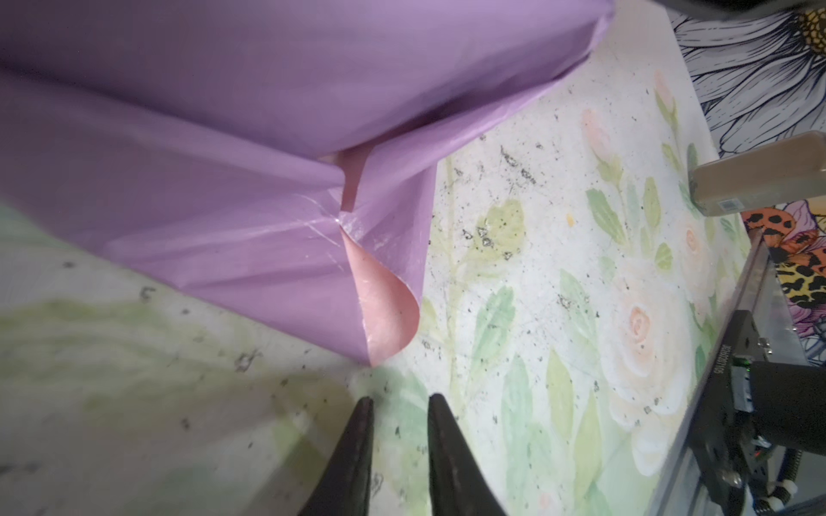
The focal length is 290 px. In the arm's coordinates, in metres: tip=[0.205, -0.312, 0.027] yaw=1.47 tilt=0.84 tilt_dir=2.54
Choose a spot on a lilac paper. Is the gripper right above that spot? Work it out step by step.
Lilac paper: pixel (187, 201)
Where the gripper would land: (379, 405)
Offset right in the picture ≈ -0.065 m
Offset up in the picture ≈ 0.059 m
Picture right, in the arm's axes = (cos(yaw), sin(yaw)) = (cos(1.47), sin(1.47)) = (0.101, 0.995)
Picture up, in the arm's axes = (-sin(yaw), cos(yaw)) = (-0.995, 0.101)
Move = offset right × picture right + offset up × picture up = -0.065 × (0.101, 0.995) + 0.059 × (-0.995, 0.101) = (-0.065, -0.059) m
Target = tip + move = (0.205, -0.312) + (-0.065, -0.059) = (0.140, -0.371) m
Length of the move = √((-0.065)² + (-0.059)²) = 0.088 m
Lined up (within 0.02 m)? 0.088 ≥ 0.02, so no
